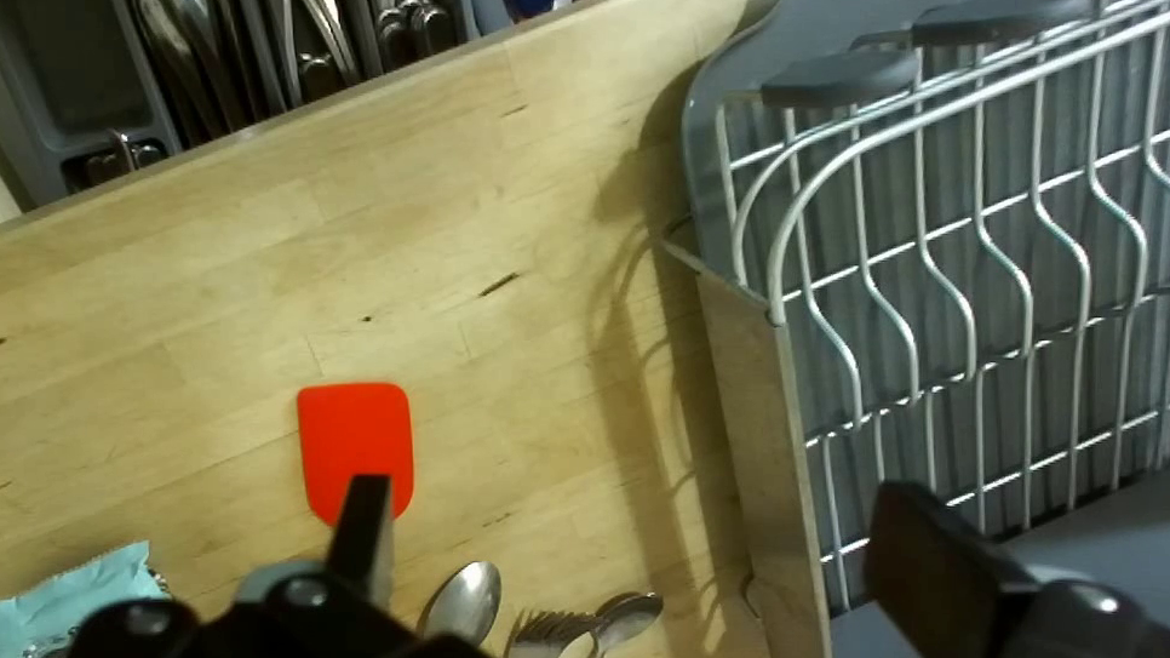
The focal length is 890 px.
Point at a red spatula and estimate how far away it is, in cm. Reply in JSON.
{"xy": [357, 440], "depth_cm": 45.2}
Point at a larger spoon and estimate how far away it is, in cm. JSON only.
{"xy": [465, 599], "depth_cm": 51.6}
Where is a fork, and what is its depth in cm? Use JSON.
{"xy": [540, 647], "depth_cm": 55.2}
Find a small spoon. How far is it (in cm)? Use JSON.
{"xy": [627, 618], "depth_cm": 54.2}
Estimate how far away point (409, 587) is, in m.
0.510
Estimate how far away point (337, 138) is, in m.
0.385
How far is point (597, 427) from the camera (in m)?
0.489
